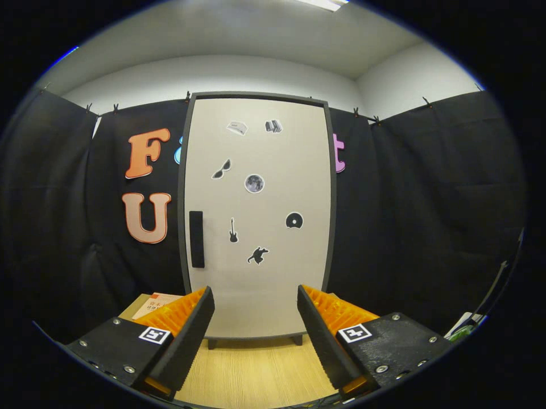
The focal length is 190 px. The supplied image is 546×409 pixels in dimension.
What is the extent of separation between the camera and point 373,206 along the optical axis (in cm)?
109.2

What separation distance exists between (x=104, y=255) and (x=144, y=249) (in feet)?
1.008

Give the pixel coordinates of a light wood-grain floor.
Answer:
[249,372]

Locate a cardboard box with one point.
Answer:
(153, 304)

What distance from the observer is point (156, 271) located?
874mm

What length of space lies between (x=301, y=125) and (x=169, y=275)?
42.01 inches

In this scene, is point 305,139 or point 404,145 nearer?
point 305,139

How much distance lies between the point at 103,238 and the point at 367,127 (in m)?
1.952

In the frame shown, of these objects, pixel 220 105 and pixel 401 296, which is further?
pixel 401 296

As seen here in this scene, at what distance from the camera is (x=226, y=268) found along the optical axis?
1.327ft

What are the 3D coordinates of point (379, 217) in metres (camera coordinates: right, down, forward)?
(0.678, 0.089, 1.049)

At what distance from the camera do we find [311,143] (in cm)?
43.9

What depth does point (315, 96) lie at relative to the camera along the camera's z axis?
112.3cm

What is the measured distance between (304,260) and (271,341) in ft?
1.415

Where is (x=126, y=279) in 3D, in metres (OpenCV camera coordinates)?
(-0.912, 0.542, 0.809)

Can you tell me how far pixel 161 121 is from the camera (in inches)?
33.16

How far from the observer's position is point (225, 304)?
403 mm

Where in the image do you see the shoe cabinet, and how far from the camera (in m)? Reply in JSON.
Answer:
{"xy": [258, 226], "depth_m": 0.421}

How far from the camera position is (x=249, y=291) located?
1.358ft
